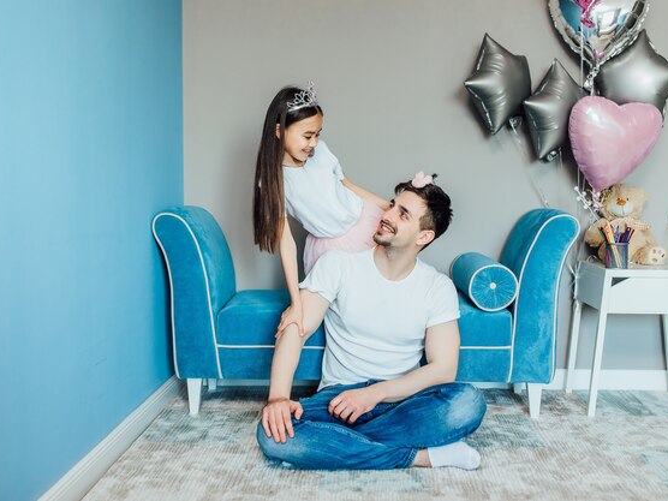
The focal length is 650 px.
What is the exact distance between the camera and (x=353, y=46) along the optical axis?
2.82 meters

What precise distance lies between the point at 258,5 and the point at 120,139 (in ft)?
3.45

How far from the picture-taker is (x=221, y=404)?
2612mm

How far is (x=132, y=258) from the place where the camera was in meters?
2.21

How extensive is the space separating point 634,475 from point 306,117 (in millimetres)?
1508

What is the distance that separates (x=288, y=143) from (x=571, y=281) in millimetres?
1428

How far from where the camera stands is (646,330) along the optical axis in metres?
2.84

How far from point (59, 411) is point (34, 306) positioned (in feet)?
1.04

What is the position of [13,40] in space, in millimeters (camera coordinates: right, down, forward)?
(-716, -470, 1468)

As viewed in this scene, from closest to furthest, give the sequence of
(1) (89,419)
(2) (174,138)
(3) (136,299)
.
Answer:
(1) (89,419) → (3) (136,299) → (2) (174,138)

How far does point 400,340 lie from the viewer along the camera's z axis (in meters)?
2.10

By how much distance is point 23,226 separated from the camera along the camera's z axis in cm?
150

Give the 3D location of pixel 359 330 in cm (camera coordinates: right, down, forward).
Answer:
(8, 26, 211)

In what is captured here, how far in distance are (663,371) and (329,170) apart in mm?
1743

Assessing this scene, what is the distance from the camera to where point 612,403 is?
2.62m

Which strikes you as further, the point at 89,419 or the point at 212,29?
the point at 212,29

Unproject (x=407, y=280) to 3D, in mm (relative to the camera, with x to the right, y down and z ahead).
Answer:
(241, 98, 2106)

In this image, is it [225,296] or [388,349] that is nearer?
[388,349]

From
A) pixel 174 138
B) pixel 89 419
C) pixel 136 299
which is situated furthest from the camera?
pixel 174 138

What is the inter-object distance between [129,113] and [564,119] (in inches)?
65.1

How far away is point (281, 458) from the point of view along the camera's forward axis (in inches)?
74.2

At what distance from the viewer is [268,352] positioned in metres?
2.41

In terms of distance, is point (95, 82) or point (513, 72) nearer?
point (95, 82)
